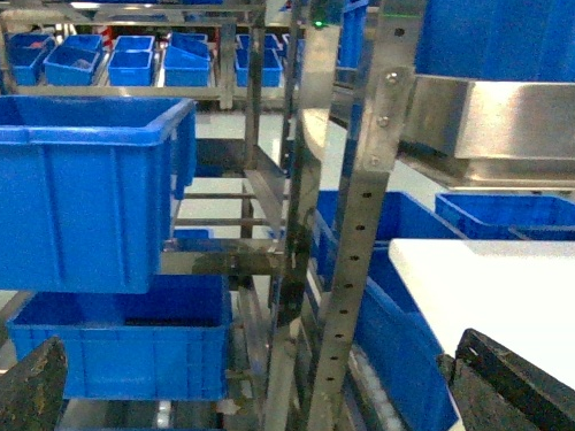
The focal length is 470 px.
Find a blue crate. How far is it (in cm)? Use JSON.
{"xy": [153, 346], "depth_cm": 87.4}
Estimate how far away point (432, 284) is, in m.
0.471
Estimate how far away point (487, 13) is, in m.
0.528
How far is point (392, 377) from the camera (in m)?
0.810
